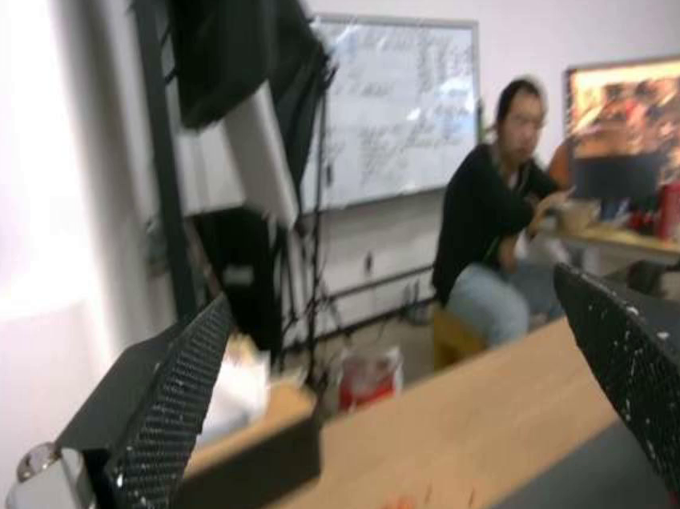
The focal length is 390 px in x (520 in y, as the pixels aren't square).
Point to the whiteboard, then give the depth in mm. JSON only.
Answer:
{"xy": [397, 110], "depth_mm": 2611}

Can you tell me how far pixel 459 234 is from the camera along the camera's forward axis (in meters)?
1.782

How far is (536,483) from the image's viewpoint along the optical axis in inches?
17.90

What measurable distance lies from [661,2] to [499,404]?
4780mm

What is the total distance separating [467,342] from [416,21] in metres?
1.691

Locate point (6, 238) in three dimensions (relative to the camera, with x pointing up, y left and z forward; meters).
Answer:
(0.013, 0.352, 0.423)

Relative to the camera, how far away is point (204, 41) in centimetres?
75.9

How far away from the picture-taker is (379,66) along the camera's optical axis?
2.518 m

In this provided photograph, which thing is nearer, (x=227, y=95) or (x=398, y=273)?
(x=227, y=95)

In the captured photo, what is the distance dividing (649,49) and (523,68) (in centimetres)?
175.5

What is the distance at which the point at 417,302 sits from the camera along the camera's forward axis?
3.147m

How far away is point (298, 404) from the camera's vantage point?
51.8cm

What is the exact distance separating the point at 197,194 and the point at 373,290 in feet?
4.476

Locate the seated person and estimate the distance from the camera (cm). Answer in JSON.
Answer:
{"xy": [494, 230], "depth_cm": 169.5}

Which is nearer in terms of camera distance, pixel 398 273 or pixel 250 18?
pixel 250 18

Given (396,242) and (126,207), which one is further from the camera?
(396,242)

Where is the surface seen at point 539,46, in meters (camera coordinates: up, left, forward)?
(1.303, -1.669, 3.162)

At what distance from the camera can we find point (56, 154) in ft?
1.425

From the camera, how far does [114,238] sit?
0.537 meters
